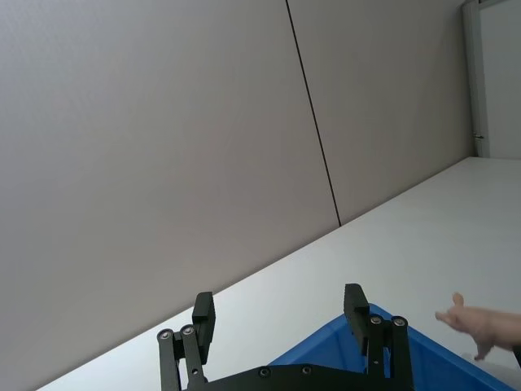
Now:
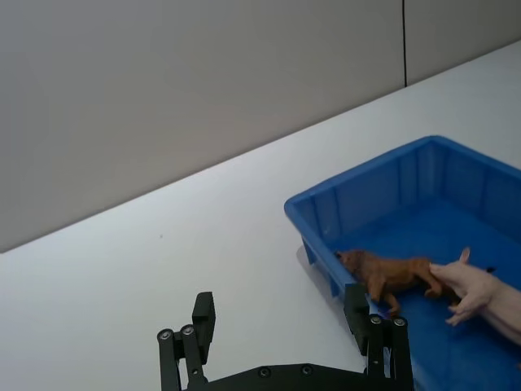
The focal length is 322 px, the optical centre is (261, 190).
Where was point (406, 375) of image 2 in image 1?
on the gripper
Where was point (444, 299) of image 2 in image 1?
out of view
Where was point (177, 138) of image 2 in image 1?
[113, 305]
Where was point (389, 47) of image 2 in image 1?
[319, 194]
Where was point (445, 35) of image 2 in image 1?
[365, 179]
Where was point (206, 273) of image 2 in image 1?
out of view
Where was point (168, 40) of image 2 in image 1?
[106, 211]
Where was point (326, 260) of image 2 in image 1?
out of view
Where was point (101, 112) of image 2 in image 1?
[26, 290]
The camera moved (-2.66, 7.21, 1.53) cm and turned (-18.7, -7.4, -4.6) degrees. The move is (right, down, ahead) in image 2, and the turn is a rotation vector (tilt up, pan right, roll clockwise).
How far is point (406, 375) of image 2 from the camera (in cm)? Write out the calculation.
In image 1: it moves with the camera, so can't triangulate
Depth by eye ≈ 12.6 cm
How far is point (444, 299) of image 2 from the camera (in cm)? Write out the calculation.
In image 1: out of view, so can't triangulate
Depth by eye ≈ 24.5 cm
